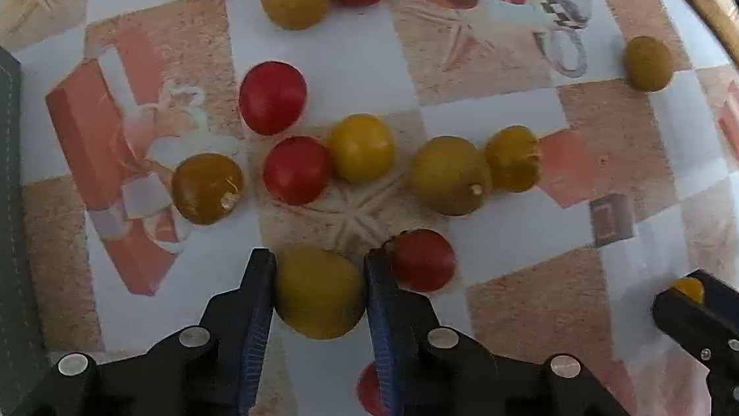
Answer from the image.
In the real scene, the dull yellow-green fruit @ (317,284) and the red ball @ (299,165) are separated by 35 mm, point to point.
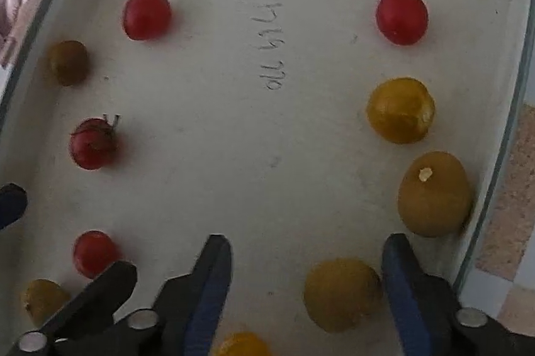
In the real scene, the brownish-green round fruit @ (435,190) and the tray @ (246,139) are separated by 75 mm, point to point.
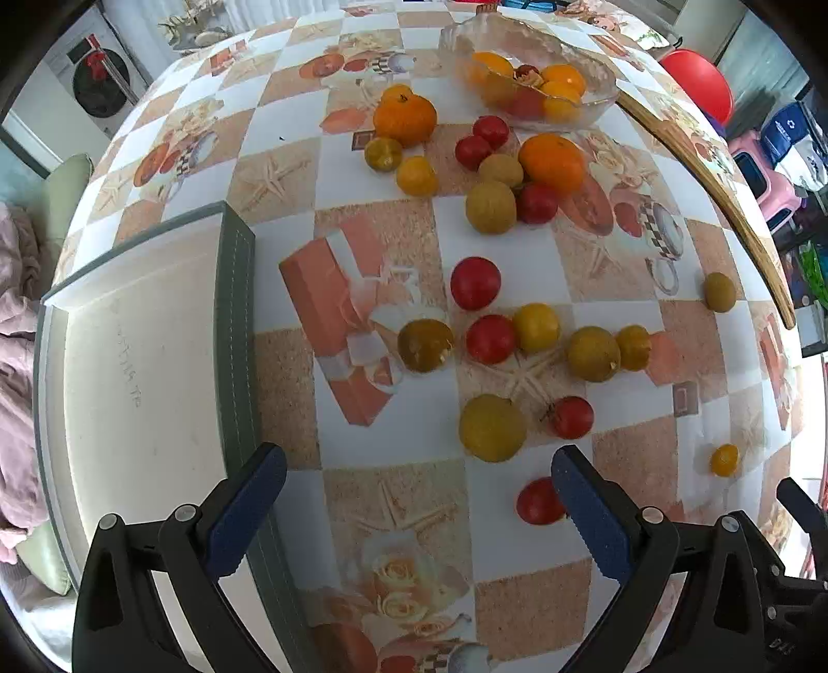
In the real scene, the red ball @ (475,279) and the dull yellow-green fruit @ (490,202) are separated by 40 mm, point to point.
